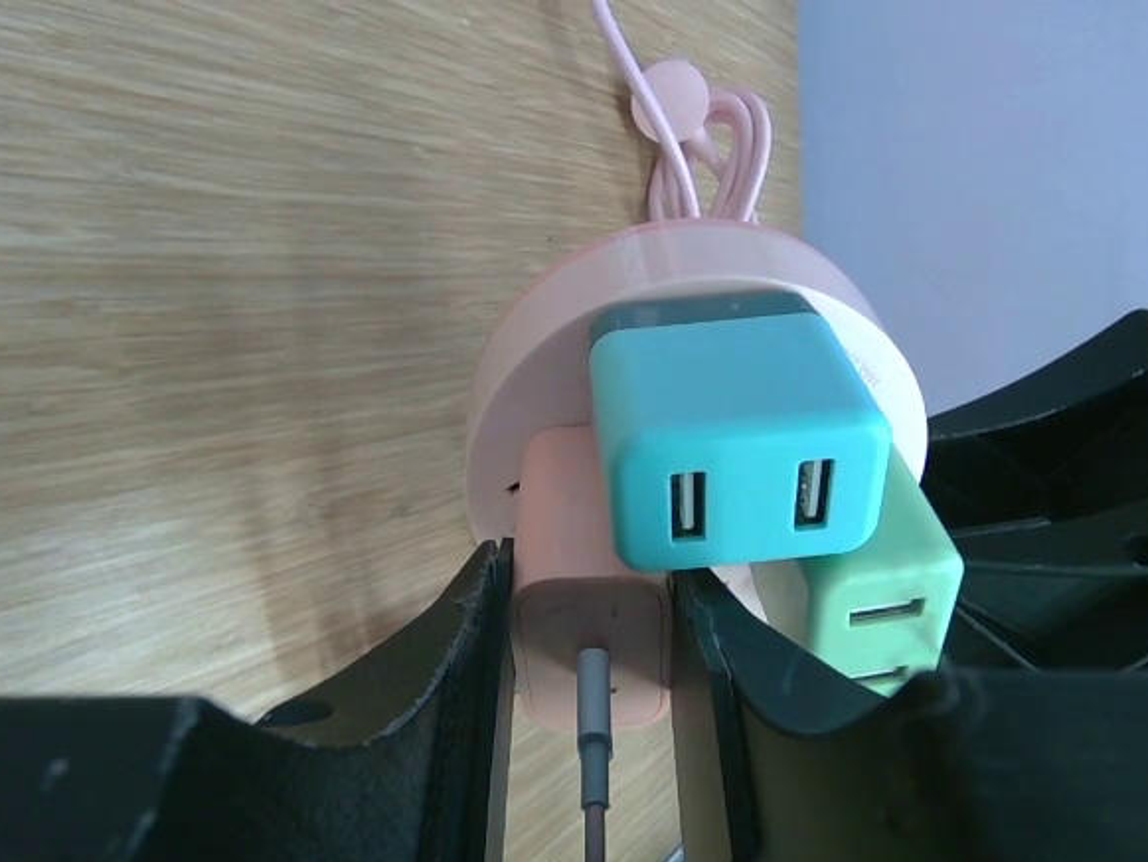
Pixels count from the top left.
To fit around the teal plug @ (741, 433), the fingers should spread 3.9 cm.
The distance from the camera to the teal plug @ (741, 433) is 10.4 cm.
